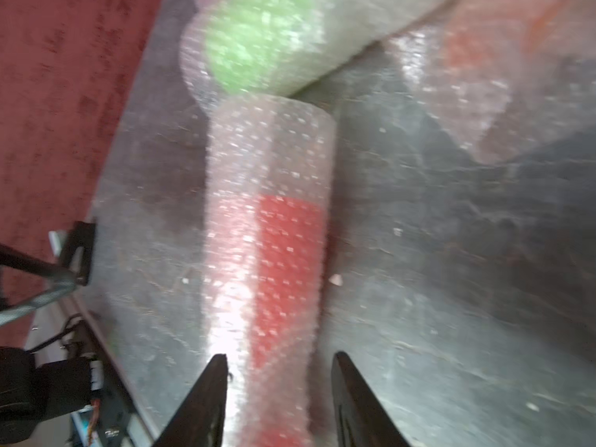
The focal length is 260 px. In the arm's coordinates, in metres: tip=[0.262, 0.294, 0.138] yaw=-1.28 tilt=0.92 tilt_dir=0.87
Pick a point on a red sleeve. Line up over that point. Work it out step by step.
Red sleeve: at (271, 243)
Going straight down, the gripper lands at: (375, 337)
Gap right in the image ≈ -0.043 m
Gap up in the image ≈ 0.058 m
Image right, in the arm's axes = (cos(yaw), sin(yaw)) = (cos(-1.28), sin(-1.28)) = (0.287, -0.958)
Image up, in the arm's axes = (-sin(yaw), cos(yaw)) = (0.958, 0.287)
Move = gap right · image right + gap up · image up = -0.043 · (0.287, -0.958) + 0.058 · (0.958, 0.287) = (0.043, 0.058) m
New position = tip + move = (0.262, 0.294) + (0.043, 0.058) = (0.305, 0.352) m
Distance to move = √(0.043² + 0.058²) = 0.072 m
Lined up before moving (within 0.02 m)? 0.072 ≥ 0.02, so no
